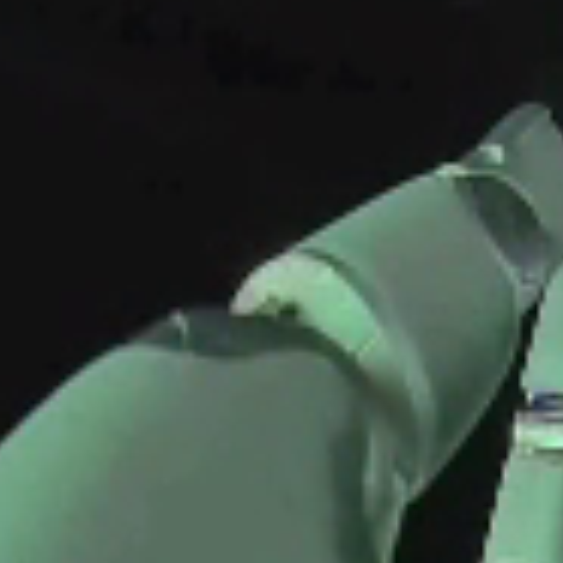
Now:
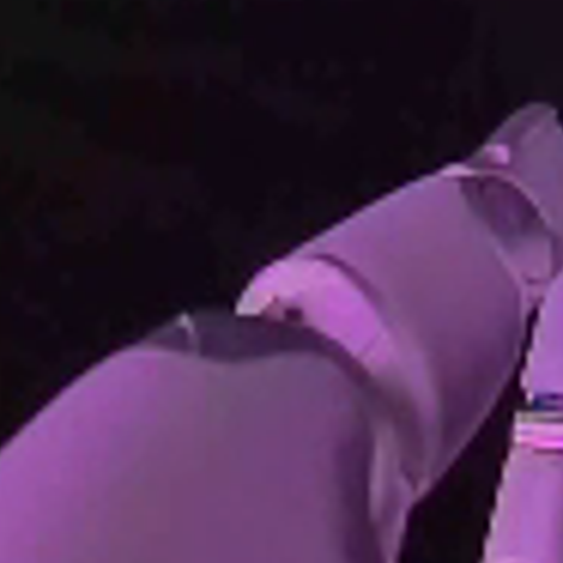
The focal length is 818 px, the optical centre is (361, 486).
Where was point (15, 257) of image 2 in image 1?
[31, 178]
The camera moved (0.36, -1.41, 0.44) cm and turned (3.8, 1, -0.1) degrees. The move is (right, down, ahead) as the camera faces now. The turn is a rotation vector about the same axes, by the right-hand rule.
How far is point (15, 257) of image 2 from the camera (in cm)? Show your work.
Same point in image 1: (31, 178)
Lens distortion: too large to triangulate
Depth by eye ≈ 77.1 cm
